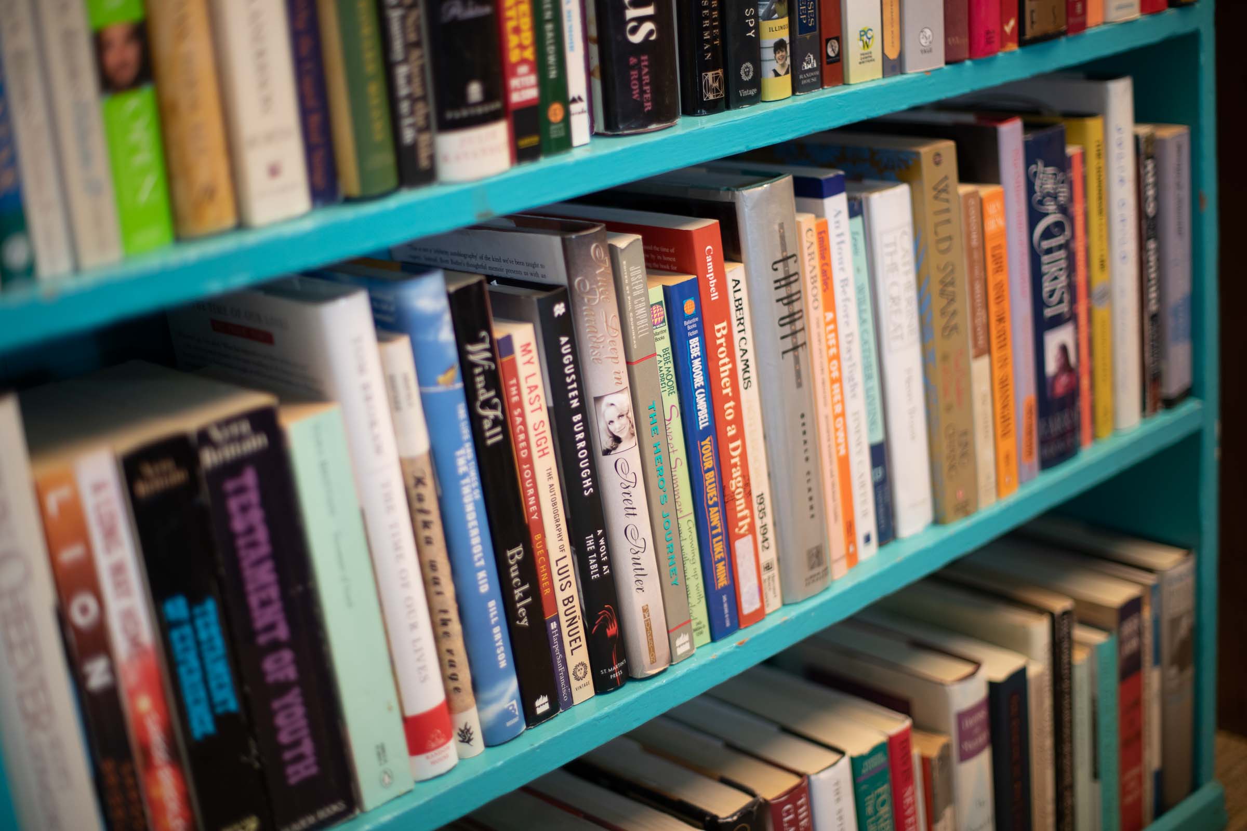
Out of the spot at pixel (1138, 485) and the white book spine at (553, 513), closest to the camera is the white book spine at (553, 513).
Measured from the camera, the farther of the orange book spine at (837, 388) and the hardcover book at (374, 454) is the orange book spine.
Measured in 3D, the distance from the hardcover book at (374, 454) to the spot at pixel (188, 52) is 212 millimetres.
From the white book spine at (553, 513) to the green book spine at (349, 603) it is 130 millimetres.
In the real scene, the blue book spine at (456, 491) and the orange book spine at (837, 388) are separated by 273 millimetres, point to point.
